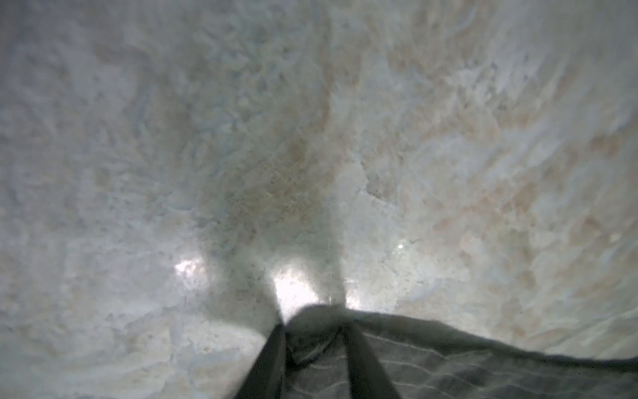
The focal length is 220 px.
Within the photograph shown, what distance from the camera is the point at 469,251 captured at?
0.10 meters

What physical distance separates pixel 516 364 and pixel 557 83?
0.524ft

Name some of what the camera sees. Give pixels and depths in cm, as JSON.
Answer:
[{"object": "shirt", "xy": [449, 362], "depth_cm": 12.6}]

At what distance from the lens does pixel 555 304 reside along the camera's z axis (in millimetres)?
128

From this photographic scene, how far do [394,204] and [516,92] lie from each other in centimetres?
5.3

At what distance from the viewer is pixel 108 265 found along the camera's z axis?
0.07 metres

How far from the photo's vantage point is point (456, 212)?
89mm

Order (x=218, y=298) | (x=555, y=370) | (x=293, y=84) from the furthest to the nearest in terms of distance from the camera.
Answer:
(x=555, y=370)
(x=218, y=298)
(x=293, y=84)

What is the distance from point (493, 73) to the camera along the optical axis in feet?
0.23

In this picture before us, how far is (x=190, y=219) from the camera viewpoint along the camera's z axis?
70 mm

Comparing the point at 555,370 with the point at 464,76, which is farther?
the point at 555,370

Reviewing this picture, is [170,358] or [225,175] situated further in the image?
[170,358]

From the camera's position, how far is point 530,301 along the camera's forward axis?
12.2 cm

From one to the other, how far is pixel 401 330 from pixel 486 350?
6.7 cm

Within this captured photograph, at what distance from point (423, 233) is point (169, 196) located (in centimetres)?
9.1

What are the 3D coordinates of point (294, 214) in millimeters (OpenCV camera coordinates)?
(-7, 3, 76)

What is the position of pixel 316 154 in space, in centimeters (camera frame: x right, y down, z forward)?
(0.0, -1.5, 7.0)

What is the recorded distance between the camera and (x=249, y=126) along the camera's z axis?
0.207 ft
